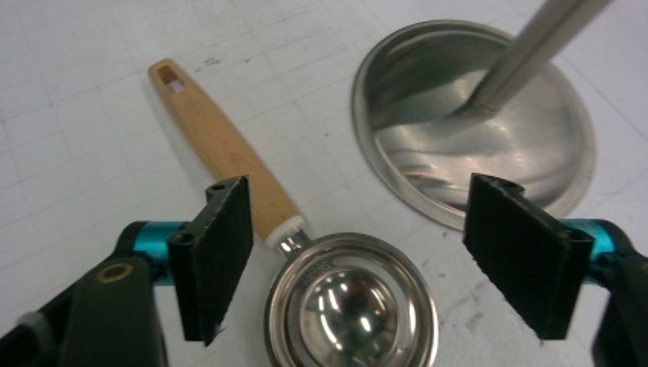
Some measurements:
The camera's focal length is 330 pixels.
Question: Say the depth of pixel (297, 292).
Answer: 0.144 m

Question: how far away is pixel (275, 150) from pixel (265, 265)
Answer: 0.060 m

Question: Find the depth of pixel (265, 265).
Answer: 0.155 m

